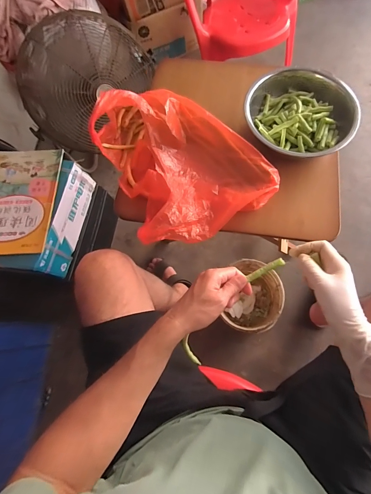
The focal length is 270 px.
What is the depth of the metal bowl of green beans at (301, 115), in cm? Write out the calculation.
Opposite edges: (243, 111), (360, 111)
Real size ~ 25.5 cm
Size in the image = 360 - 243 = 117 px
Depth = focal length * real size / size in the image = 270 * 25.5 / 117 = 58.8 cm
